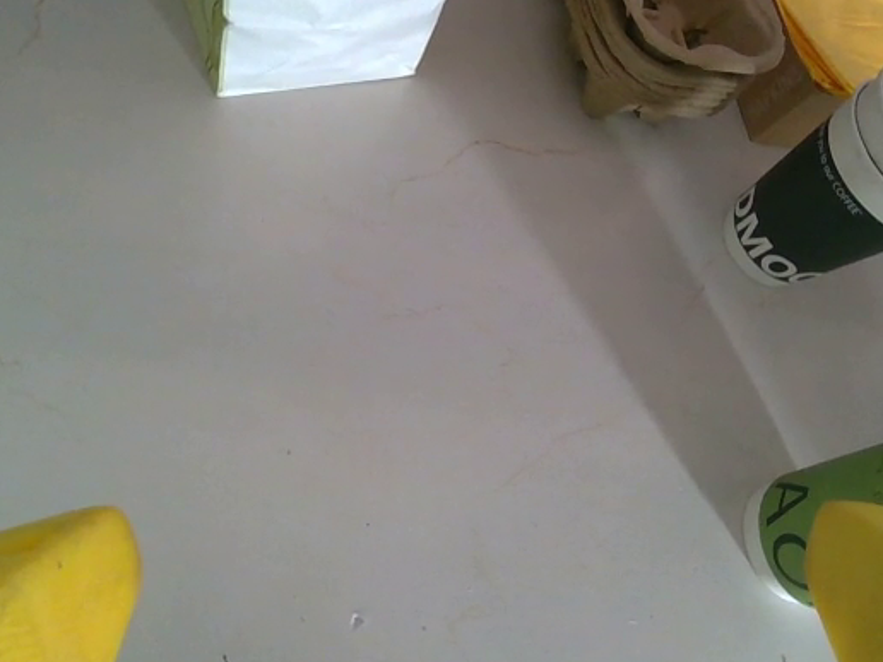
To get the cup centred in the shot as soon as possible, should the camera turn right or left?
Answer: right
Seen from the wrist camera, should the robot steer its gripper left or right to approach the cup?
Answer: right
